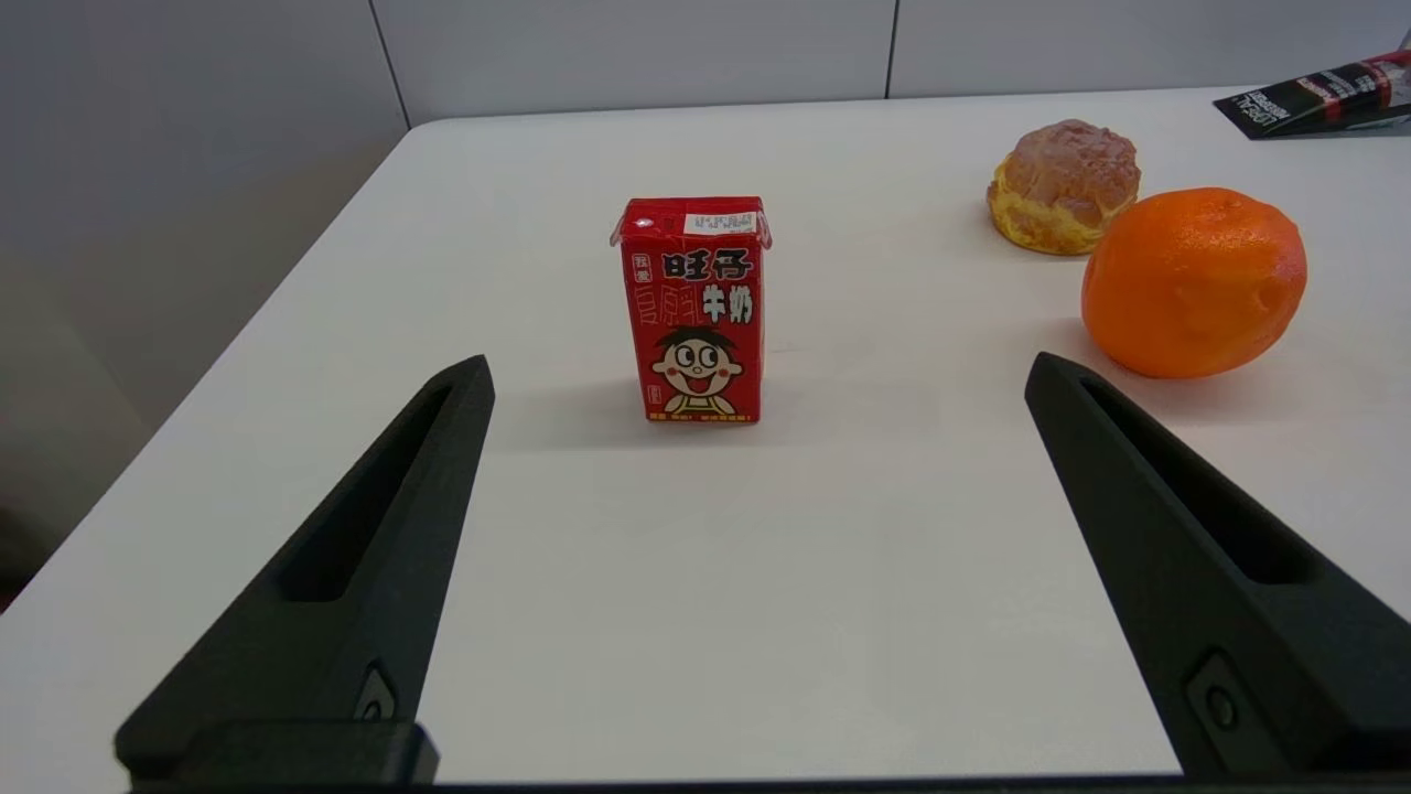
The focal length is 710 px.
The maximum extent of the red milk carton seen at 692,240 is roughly 8.8 centimeters.
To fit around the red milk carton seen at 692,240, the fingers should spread 4.9 centimeters.
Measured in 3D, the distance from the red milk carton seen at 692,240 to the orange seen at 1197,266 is 18.7 centimeters.
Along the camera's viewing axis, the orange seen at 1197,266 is 26.1 centimeters out.
